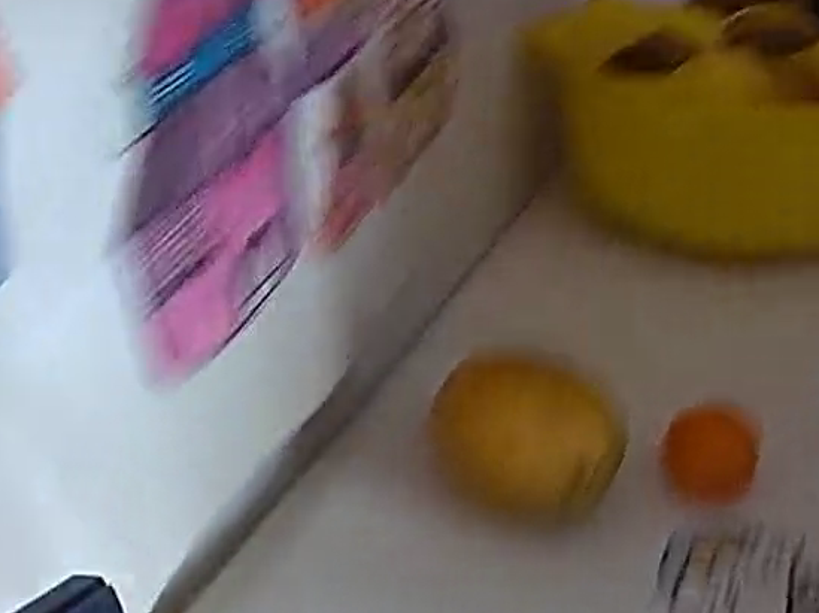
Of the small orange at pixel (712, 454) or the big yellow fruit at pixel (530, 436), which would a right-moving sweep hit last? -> The small orange.
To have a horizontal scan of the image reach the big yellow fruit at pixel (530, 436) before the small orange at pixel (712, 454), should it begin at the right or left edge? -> Left.
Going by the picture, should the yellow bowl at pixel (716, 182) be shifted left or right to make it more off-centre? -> Right.
